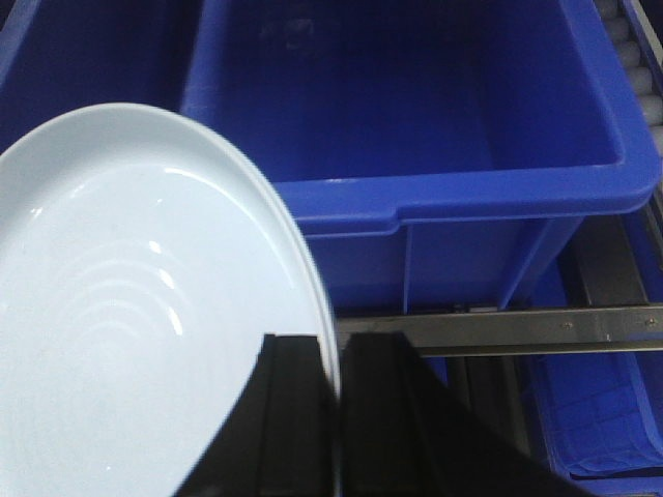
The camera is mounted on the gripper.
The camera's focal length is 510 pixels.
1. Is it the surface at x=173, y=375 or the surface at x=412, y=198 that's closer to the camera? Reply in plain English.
The closer one is the surface at x=173, y=375.
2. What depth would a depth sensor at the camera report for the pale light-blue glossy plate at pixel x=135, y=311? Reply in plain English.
Around 158 mm.
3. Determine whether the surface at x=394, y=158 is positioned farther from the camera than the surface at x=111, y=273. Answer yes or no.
Yes
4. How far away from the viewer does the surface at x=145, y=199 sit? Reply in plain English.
162 mm or so.
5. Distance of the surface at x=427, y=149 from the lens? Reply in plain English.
The surface at x=427, y=149 sits about 473 mm away.
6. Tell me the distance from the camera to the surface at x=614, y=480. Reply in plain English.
Roughly 743 mm from the viewpoint.
